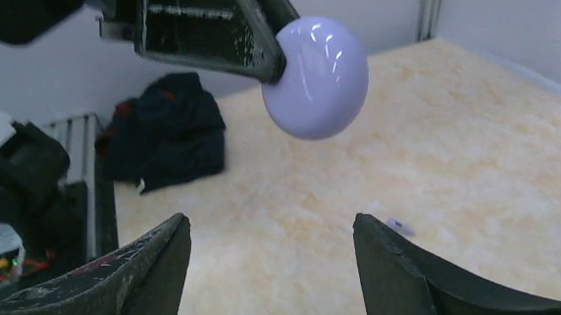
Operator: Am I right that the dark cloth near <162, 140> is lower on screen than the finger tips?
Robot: no
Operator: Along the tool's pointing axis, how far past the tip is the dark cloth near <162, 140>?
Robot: 30.9 centimetres
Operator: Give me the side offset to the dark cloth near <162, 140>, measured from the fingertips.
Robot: left by 17.3 centimetres
